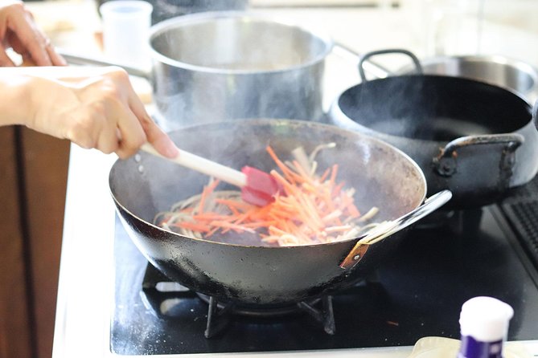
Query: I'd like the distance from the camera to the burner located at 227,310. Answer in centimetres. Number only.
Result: 97.9
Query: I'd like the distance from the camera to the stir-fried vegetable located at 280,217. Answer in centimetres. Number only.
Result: 107.4
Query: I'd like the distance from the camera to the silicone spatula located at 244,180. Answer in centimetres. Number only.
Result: 108.1
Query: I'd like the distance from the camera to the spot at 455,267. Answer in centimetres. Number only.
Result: 106.3
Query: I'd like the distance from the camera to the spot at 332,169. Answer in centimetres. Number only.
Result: 112.6
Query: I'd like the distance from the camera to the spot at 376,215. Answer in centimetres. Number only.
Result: 109.0
